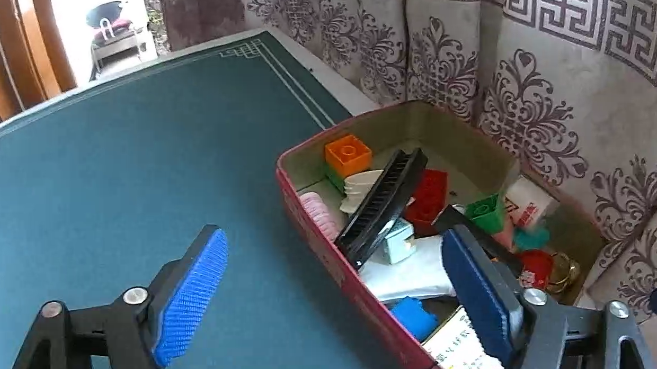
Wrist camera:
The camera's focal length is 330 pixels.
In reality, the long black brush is 3.0 cm wide.
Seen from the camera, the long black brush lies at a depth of 21.9 cm.
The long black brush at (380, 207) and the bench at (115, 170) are 32.6 cm apart.
